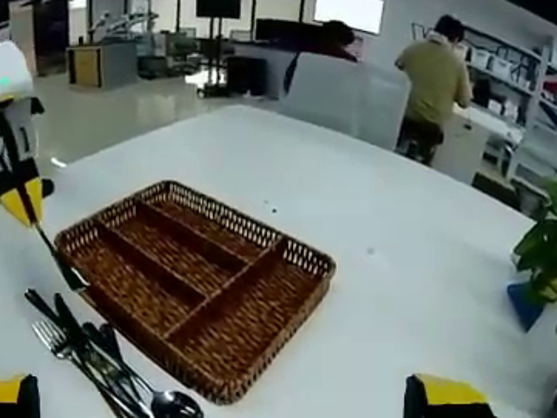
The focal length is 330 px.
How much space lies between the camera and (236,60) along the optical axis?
14.854 ft

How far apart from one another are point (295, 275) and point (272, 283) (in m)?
0.042

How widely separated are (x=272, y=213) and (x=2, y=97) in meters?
0.508

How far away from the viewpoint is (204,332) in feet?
1.233

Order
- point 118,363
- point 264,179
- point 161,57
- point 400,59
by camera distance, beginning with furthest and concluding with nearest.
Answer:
point 161,57, point 400,59, point 264,179, point 118,363

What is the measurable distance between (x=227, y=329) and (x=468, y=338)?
381 mm

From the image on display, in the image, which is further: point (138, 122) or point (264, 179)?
point (138, 122)

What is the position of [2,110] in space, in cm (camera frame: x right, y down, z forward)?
(-25.7, -10.7, 22.2)

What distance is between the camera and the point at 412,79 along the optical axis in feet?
6.762

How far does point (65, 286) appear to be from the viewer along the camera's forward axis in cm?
39.6

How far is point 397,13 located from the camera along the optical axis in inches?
179.06

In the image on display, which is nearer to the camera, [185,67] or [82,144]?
[82,144]

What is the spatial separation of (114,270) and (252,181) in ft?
1.253

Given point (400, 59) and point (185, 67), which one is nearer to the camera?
point (400, 59)

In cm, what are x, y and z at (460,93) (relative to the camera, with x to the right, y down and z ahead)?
(133.7, -84.2, 198.9)

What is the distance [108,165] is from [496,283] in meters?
0.922

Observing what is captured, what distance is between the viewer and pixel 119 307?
0.340 metres

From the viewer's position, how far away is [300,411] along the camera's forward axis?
31.2 centimetres

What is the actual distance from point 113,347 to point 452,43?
253.6 cm

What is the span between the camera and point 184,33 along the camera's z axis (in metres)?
5.440

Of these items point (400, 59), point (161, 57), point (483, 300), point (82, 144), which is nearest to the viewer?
point (483, 300)

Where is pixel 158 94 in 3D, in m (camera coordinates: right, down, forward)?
(-1.729, -1.763, 4.487)

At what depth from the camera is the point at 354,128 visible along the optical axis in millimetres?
1151
